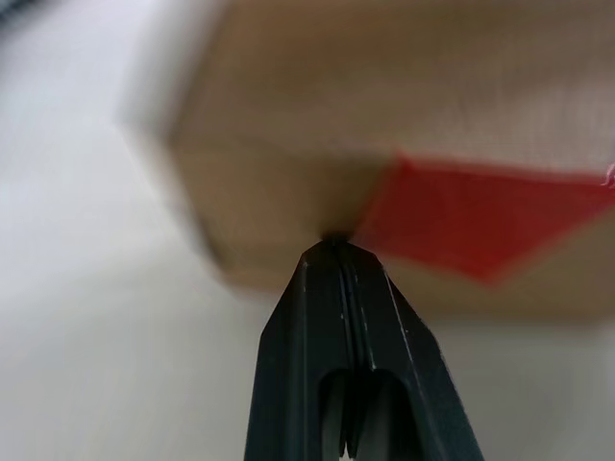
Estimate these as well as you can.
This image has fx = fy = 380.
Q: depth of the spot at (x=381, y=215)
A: 3.2 in
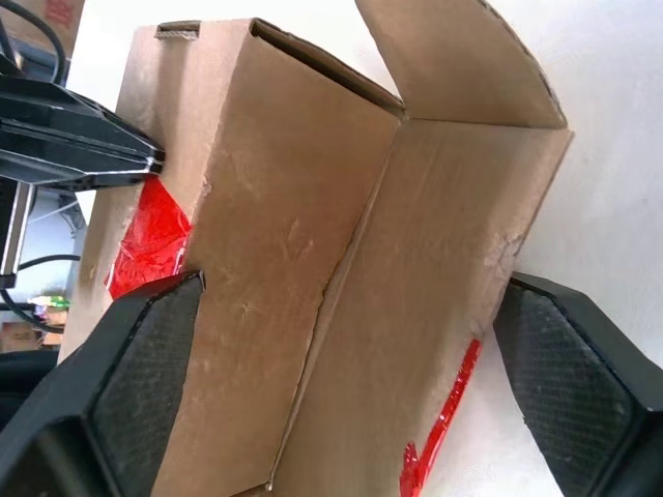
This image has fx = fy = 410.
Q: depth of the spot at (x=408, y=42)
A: 3.3 in
